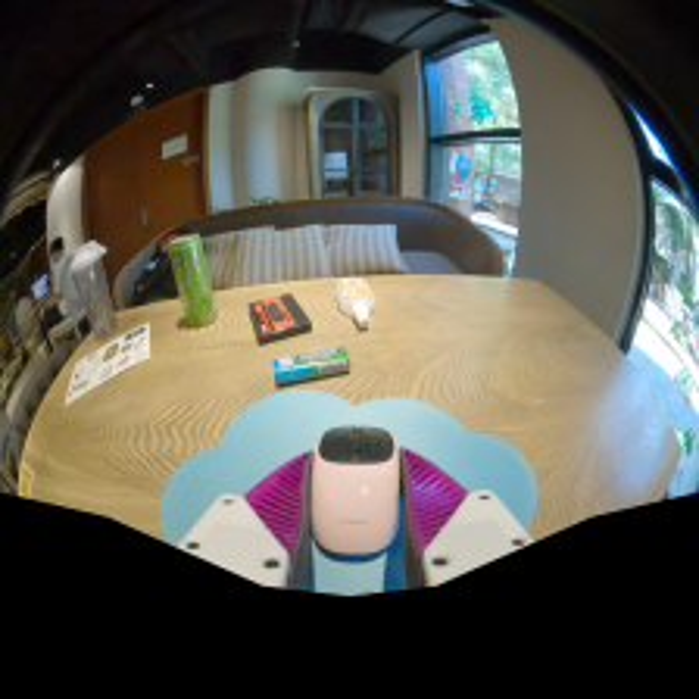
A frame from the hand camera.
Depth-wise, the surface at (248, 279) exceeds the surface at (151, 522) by 35.3 inches.
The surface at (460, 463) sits 7.9 inches from the camera.
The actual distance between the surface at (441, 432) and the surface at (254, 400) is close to 7.5 inches.
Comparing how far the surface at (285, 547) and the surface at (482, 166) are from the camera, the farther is the surface at (482, 166).
